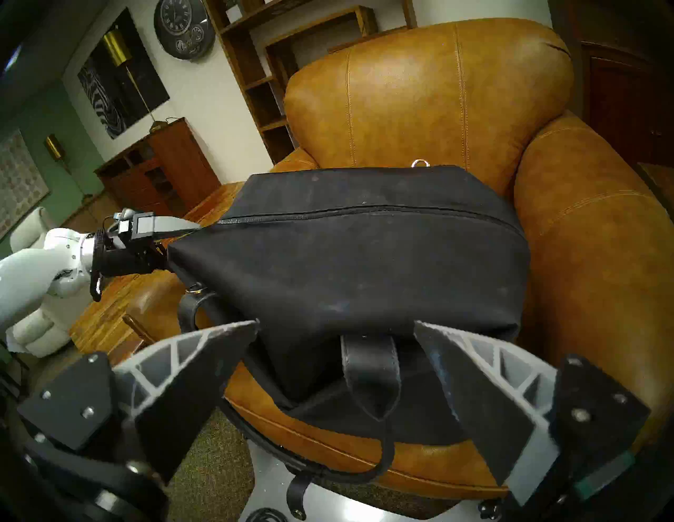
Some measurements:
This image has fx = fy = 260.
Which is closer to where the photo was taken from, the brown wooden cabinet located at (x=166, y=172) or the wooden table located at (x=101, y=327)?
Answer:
wooden table
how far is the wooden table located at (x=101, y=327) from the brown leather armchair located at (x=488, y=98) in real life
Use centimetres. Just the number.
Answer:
138.2
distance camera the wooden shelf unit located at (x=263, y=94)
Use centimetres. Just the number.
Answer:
162.6
